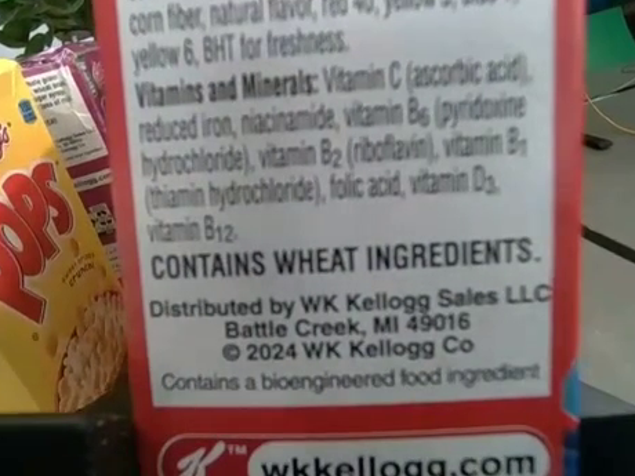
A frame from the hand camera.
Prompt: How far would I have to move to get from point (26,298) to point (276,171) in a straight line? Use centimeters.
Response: I get 11.1 cm.

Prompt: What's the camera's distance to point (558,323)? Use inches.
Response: It's 1.8 in away.

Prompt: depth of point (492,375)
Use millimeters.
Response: I'd say 47 mm.

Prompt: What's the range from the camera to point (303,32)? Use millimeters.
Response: 45 mm from the camera.

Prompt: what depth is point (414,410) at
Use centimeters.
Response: 4.7 cm from the camera.

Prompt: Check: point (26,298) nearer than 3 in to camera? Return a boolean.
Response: false

